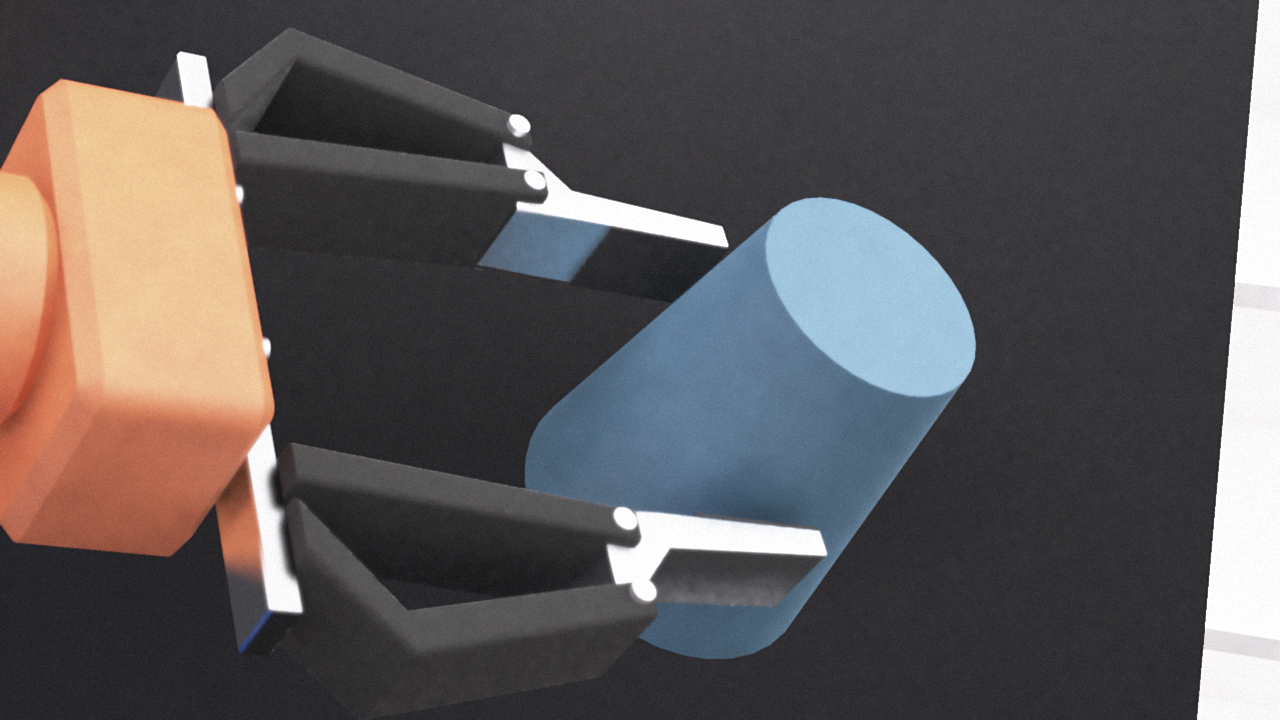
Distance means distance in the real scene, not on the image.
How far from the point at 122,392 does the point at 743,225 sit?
360mm

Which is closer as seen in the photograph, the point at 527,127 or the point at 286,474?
the point at 286,474

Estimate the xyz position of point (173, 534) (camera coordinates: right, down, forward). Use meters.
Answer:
(-0.080, 0.030, 0.419)

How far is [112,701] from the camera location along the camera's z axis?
2.356 ft

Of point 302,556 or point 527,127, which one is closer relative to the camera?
point 302,556

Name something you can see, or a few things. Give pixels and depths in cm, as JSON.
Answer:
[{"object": "cup", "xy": [768, 399], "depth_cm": 46.3}]

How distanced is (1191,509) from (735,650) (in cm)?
37.1

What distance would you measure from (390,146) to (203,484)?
0.351 feet

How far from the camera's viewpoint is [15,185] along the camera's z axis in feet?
1.33

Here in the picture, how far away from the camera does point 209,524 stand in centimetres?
70.5

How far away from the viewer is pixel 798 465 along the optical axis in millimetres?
468

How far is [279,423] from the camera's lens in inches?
27.54

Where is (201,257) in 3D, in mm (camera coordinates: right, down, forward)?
(-74, -17, 412)

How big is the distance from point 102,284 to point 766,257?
0.13m

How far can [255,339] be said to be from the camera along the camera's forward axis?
40.7 cm

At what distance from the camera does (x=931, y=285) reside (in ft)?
1.59

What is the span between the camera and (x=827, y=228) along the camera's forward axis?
18.83 inches

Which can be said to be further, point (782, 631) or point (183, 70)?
point (782, 631)
